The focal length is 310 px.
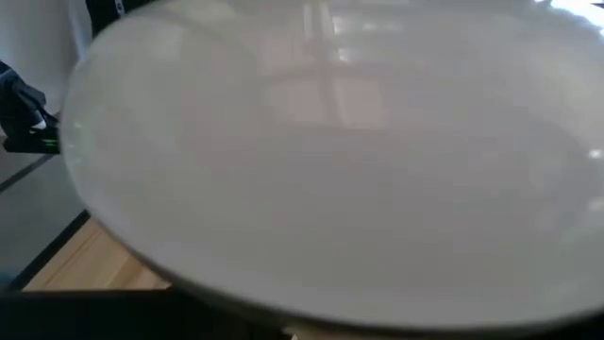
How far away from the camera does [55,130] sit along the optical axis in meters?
0.615

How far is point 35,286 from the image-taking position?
358mm

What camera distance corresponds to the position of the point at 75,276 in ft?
1.225

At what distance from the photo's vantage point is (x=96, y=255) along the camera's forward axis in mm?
402

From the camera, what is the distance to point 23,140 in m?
0.596

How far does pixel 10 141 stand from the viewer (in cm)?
59.2

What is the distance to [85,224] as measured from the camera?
0.449m

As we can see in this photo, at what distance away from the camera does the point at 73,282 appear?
1.199 ft

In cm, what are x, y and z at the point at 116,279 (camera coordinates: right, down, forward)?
(-23.5, 13.3, 37.3)

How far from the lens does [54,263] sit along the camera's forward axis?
38.8 cm
